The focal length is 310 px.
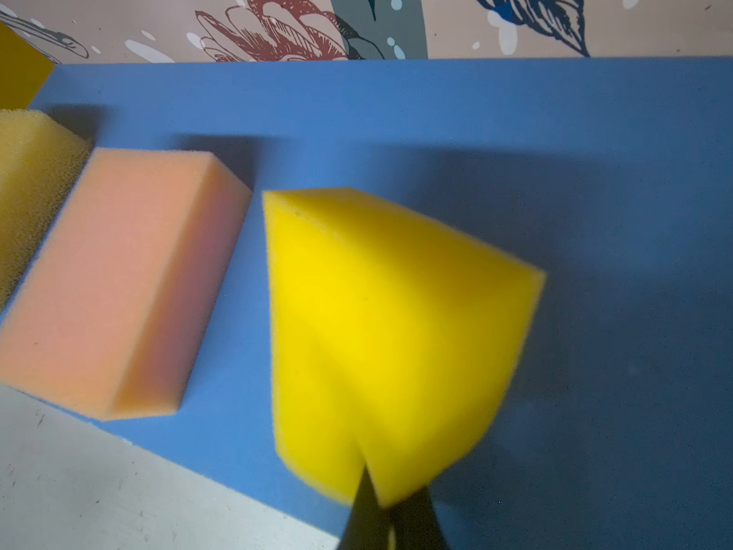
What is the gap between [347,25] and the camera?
0.299m

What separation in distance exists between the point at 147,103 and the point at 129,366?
0.176 metres

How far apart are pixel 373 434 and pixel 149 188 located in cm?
13.5

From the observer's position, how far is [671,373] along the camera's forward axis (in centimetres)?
9.1

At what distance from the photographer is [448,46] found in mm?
281

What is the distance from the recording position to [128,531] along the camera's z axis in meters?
0.283

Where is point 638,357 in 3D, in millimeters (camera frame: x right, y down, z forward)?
(90, 25, 95)

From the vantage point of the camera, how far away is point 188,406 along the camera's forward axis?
138 mm

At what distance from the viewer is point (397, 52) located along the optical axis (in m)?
0.303

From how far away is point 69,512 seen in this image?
304mm

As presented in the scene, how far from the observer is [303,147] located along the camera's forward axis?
164mm

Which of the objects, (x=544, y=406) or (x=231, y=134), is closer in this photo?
(x=544, y=406)

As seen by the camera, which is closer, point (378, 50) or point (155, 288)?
point (155, 288)

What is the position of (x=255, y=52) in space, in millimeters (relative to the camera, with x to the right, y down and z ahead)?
(-125, -239, 363)

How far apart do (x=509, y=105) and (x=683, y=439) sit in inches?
5.24

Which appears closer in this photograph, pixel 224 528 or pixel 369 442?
pixel 369 442

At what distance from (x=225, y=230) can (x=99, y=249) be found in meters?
0.047
